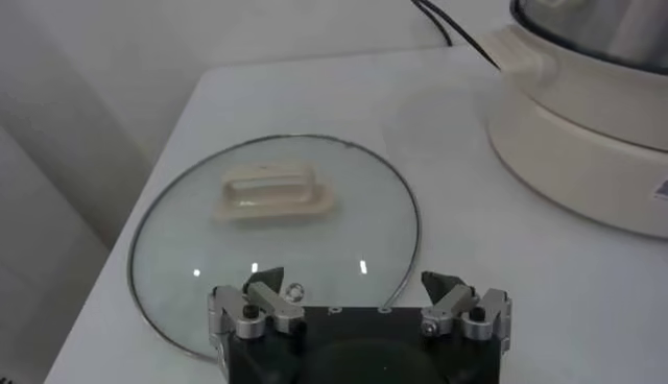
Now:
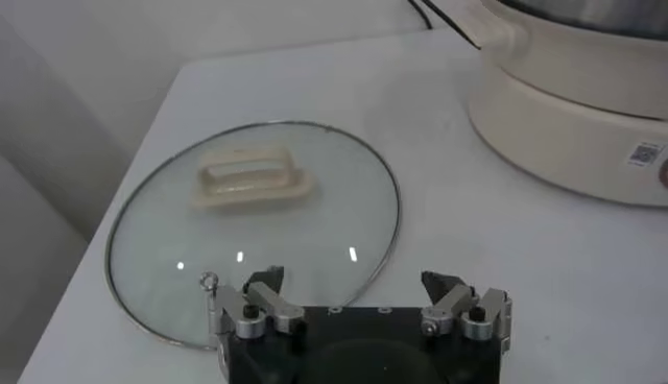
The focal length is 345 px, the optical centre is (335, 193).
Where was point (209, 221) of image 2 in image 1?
[229, 233]
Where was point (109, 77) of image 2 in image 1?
[132, 82]
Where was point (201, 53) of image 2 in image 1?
[224, 62]
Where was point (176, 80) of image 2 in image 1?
[199, 88]
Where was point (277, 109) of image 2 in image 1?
[297, 121]
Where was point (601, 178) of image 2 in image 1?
[624, 210]
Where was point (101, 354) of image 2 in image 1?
[122, 361]
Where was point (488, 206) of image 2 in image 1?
[508, 230]
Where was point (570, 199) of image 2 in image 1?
[590, 228]
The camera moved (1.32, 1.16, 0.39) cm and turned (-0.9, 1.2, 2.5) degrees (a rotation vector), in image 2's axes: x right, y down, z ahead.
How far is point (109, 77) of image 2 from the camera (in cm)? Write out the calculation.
Same point in image 1: (132, 82)
Lens distortion: small
With the camera's turn undone = (132, 82) rotated by (0.9, -1.2, -2.5) degrees = (116, 84)
Shift in x = 116 - 109 = 7 px, too small to triangulate
Depth by eye ≈ 62.1 cm
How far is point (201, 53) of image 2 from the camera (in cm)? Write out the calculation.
Same point in image 1: (224, 62)
Lens distortion: small
With the camera's turn undone = (224, 62) rotated by (0.9, -1.2, -2.5) degrees = (209, 60)
Shift in x = 209 - 201 = 8 px, too small to triangulate
Depth by eye ≈ 61.3 cm
